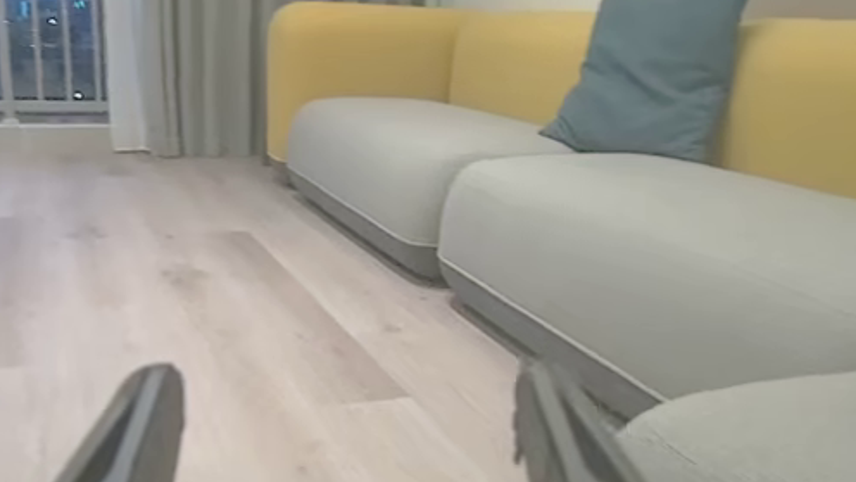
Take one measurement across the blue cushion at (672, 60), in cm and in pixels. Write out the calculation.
Physical size ≈ 36.9 cm
Opposite edges: (590, 41), (735, 76)
Apparent size = sqrt((735 - 590)^2 + (76 - 41)^2) = 149 px
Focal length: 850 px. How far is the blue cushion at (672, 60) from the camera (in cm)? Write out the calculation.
Distance from the camera = focal length * physical size / apparent size = 850 * 36.9 / 149 = 210.5 cm
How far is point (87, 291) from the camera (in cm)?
193.4
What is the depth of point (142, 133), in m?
3.704
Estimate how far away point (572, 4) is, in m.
2.994
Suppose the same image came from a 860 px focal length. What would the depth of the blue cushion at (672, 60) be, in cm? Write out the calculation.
Distance from the camera = focal length * physical size / apparent size = 860 * 36.9 / 149 = 213.0 cm
